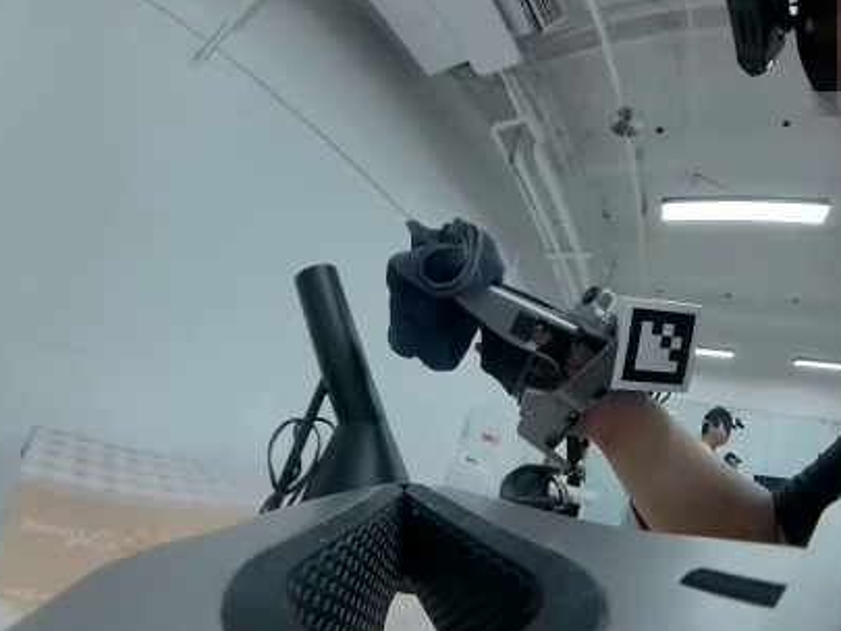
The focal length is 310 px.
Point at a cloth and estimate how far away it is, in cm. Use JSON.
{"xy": [451, 260], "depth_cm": 23.4}
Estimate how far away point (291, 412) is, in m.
1.264
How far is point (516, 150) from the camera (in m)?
1.774
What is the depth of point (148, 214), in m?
0.816
